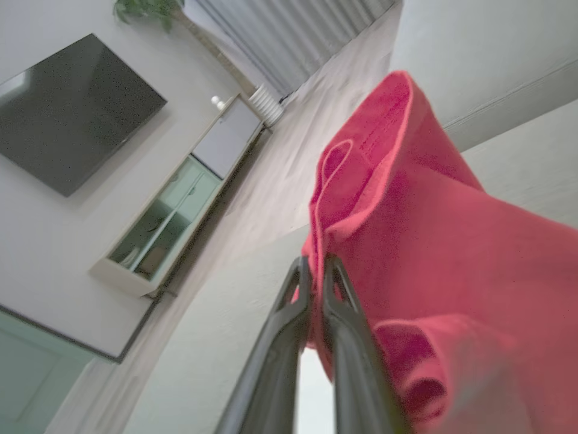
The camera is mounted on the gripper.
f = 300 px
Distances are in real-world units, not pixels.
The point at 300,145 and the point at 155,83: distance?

~1.6m

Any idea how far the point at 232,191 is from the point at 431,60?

~2.4m

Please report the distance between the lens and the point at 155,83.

~2.8m

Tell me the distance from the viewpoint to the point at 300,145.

~2.1m

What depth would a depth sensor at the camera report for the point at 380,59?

~2.0m

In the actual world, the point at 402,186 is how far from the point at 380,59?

~2.3m

